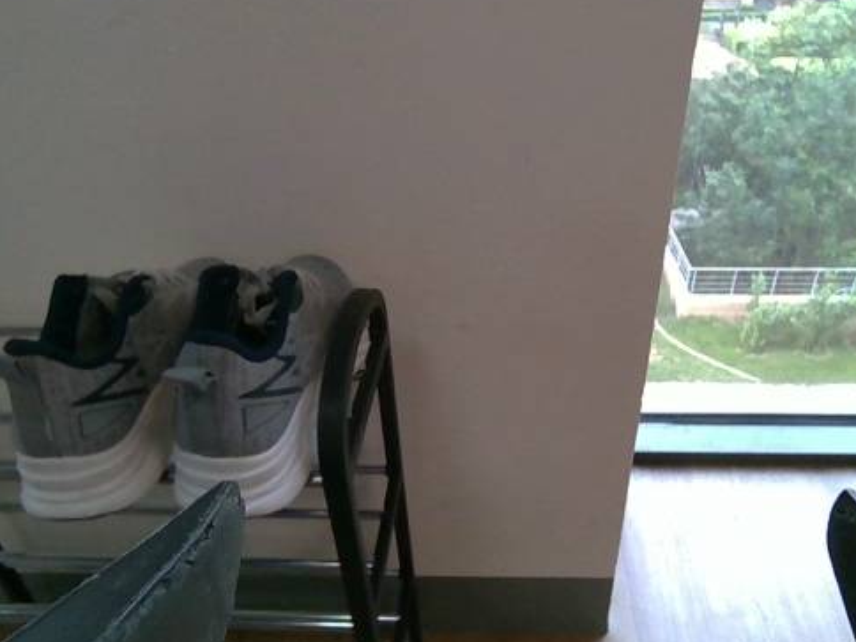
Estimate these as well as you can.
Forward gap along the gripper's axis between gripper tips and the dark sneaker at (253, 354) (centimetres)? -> About 28.0 centimeters.
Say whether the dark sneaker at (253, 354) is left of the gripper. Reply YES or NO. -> YES.
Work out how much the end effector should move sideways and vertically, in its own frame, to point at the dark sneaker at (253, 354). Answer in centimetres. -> 14.2 centimeters to the left, then 14.0 centimeters down.
